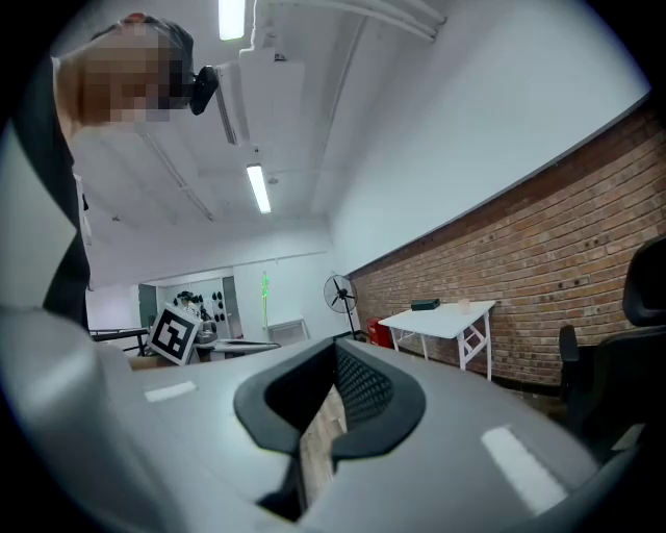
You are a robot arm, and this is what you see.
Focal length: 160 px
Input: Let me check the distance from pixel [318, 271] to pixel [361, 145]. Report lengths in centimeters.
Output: approx. 265 centimetres
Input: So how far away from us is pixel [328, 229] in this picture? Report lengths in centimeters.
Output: approx. 392 centimetres
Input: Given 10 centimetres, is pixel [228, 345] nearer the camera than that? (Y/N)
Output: N
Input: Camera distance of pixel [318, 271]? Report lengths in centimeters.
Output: approx. 364 centimetres
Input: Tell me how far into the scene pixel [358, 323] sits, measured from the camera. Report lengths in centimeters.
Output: approx. 346 centimetres
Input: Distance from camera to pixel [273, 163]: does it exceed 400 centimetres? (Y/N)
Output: N
